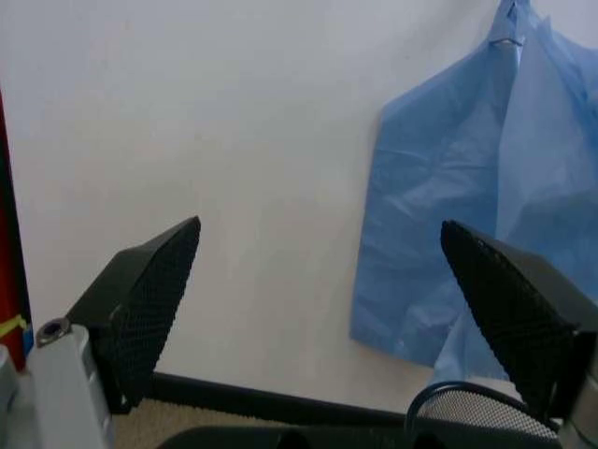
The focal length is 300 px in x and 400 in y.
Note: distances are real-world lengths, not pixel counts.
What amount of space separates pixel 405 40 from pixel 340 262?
29.0cm

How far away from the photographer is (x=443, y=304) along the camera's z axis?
1.678 feet

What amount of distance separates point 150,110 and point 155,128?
0.073ft

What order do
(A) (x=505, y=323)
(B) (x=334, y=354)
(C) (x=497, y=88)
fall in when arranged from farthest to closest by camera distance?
1. (B) (x=334, y=354)
2. (C) (x=497, y=88)
3. (A) (x=505, y=323)

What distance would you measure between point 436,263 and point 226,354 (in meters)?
0.413

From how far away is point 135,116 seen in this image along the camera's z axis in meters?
0.504

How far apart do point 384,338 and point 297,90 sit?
35.7cm

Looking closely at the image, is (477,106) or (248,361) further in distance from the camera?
(248,361)

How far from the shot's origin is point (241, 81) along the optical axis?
48.6cm

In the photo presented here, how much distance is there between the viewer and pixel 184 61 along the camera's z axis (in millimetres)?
481

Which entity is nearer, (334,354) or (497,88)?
(497,88)

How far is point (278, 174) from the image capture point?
51.8 centimetres

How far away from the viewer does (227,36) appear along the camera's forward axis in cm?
47.1

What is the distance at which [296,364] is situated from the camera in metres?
0.605

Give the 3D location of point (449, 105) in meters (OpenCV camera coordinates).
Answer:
(0.236, -0.140, 0.466)

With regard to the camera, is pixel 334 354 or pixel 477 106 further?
pixel 334 354

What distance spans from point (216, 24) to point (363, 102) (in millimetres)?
247

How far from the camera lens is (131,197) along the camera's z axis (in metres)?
0.537

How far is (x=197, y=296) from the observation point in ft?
1.895

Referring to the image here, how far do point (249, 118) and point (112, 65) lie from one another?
0.228 metres

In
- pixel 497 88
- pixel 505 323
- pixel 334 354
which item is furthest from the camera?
pixel 334 354

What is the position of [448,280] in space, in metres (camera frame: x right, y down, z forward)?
(0.253, 0.068, 0.507)

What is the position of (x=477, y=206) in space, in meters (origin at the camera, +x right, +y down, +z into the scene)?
(0.282, -0.023, 0.471)
